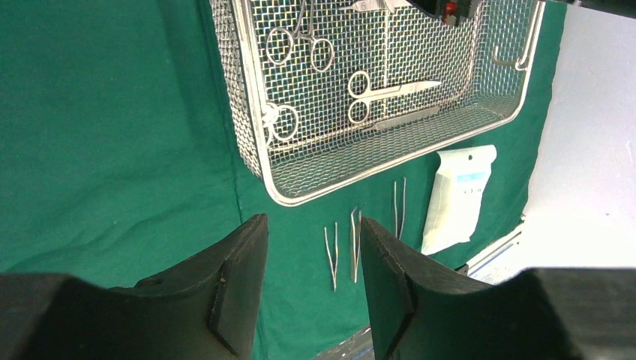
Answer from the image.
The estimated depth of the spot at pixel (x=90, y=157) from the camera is twenty-two centimetres.
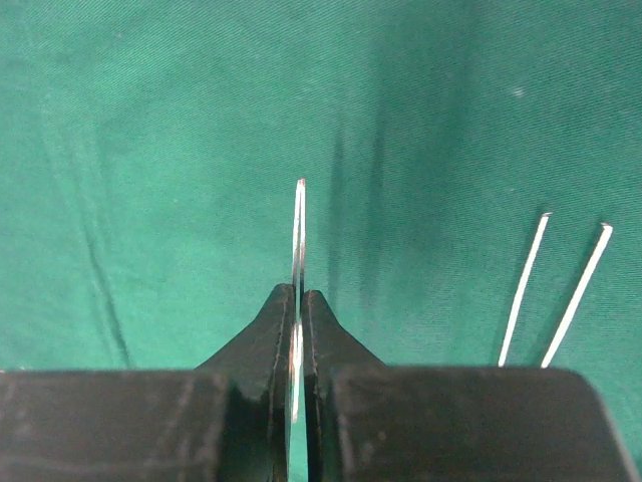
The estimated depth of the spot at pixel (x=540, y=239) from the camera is fourteen centimetres.
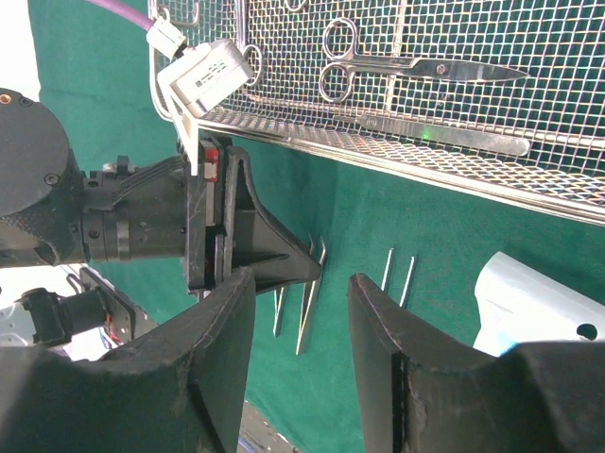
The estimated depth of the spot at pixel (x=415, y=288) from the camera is twenty-seven centimetres.
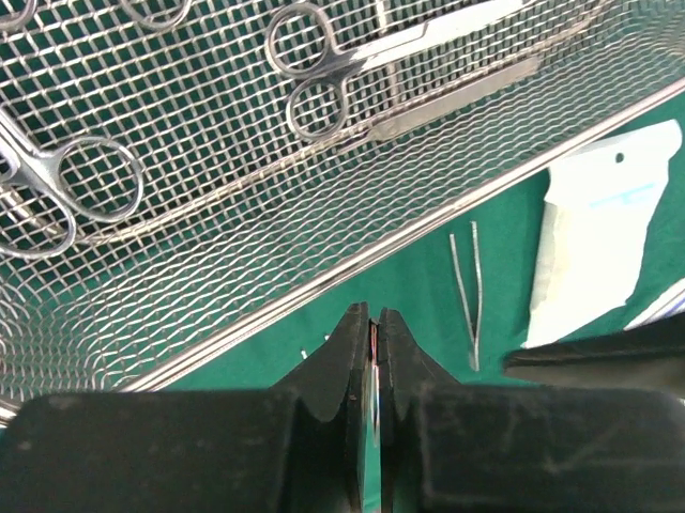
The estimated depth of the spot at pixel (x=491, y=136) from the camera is twenty-one centimetres.
